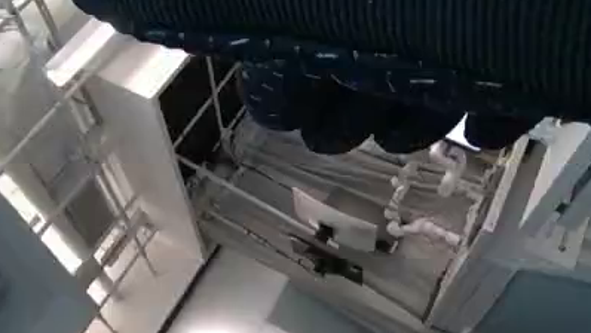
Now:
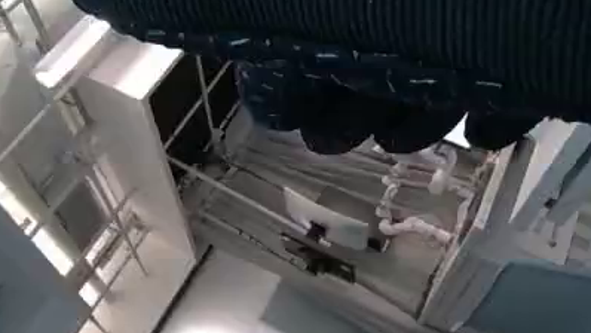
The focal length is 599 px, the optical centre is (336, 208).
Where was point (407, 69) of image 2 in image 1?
on the gripper
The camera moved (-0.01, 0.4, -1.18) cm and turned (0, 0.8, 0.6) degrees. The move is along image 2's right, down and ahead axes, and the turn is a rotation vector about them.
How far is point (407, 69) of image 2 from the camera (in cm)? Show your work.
Same point in image 1: it moves with the camera, so can't triangulate
Depth by eye ≈ 9.9 cm
